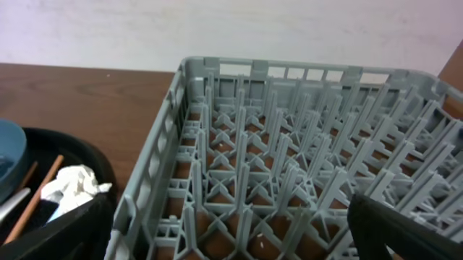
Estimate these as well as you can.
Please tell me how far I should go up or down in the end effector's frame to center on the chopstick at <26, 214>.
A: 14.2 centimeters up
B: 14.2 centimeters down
B: 14.2 centimeters down
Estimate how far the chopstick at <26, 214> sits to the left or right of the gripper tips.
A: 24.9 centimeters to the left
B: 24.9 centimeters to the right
A: 24.9 centimeters to the left
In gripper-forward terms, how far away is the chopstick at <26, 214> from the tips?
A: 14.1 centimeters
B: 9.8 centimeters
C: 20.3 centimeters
A: 14.1 centimeters
